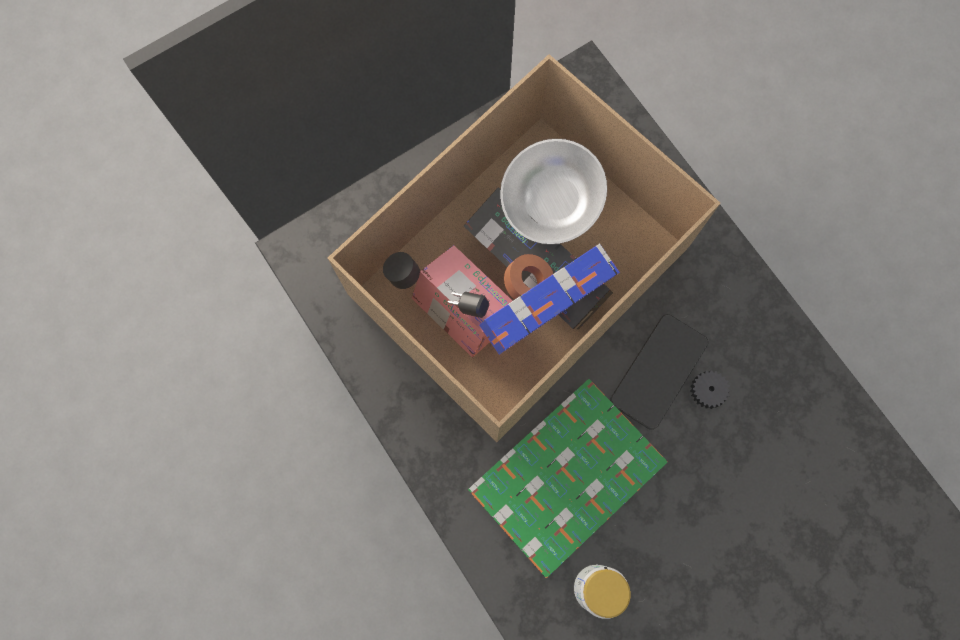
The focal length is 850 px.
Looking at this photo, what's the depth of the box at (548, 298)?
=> Approx. 106.5 cm.
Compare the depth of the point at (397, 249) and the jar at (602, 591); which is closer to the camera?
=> The jar at (602, 591).
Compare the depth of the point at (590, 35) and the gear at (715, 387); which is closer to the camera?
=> The gear at (715, 387).
